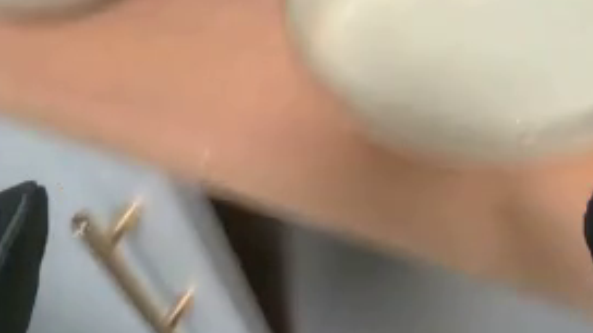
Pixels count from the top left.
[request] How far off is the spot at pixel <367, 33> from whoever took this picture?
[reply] about 280 mm
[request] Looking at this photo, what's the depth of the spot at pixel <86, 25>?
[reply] about 312 mm
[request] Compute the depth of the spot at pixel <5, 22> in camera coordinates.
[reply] about 323 mm
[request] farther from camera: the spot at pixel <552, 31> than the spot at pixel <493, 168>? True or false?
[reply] true
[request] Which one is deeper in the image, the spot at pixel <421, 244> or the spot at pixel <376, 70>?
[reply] the spot at pixel <376, 70>
